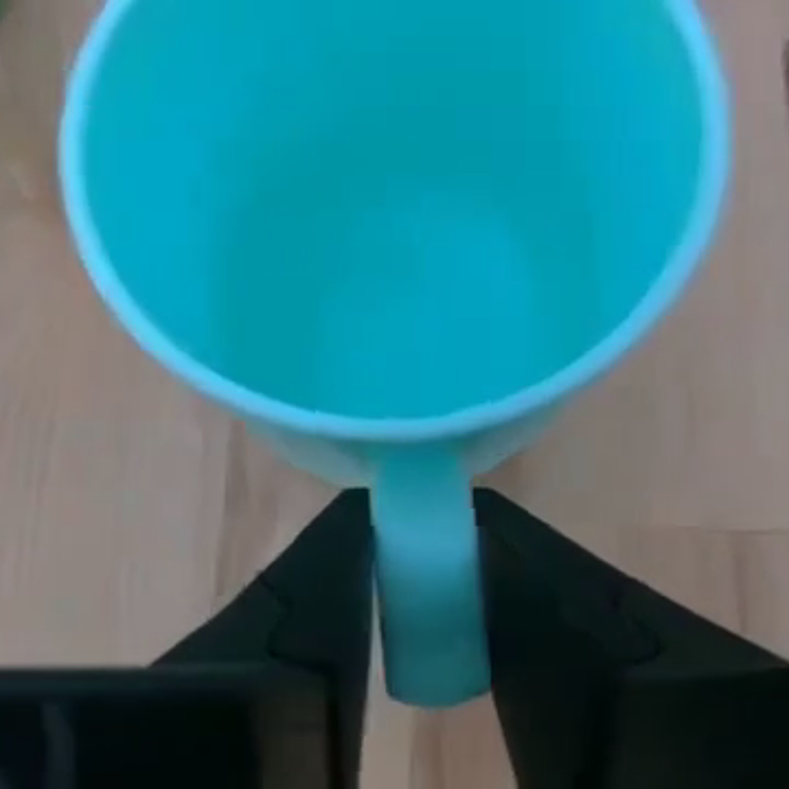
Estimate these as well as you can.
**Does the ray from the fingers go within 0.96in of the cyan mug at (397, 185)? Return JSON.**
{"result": false}

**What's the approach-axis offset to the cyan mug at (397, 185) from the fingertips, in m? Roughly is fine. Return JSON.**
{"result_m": 0.06}

